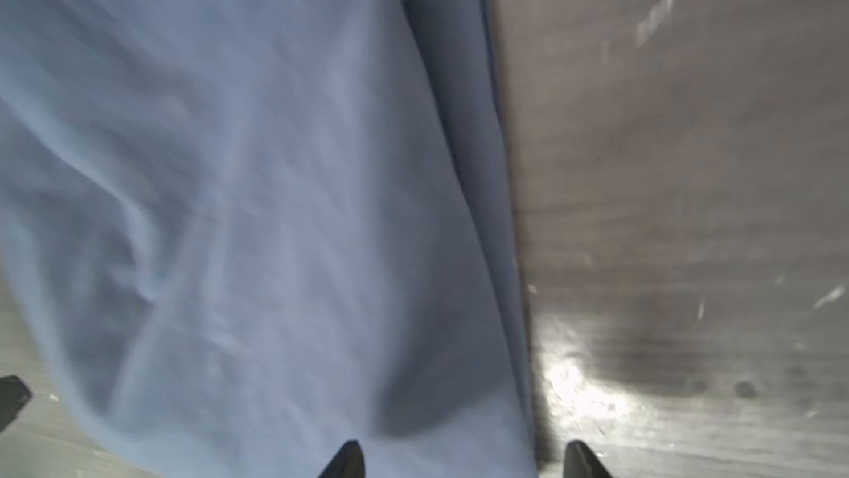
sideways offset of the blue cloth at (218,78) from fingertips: left by 6.7 centimeters
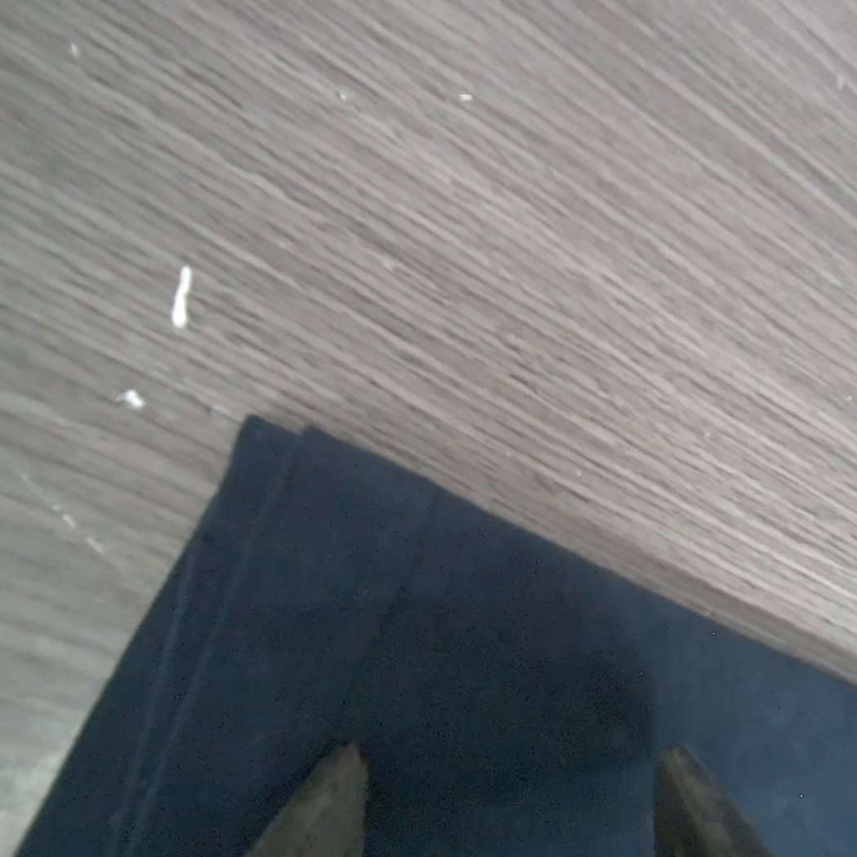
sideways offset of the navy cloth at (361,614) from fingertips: left by 2.3 centimeters
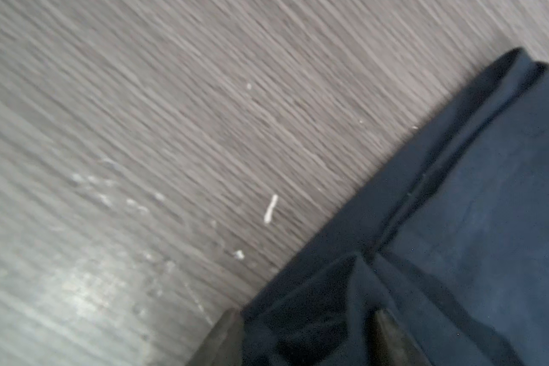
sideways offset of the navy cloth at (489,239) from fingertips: right by 7.5 centimeters
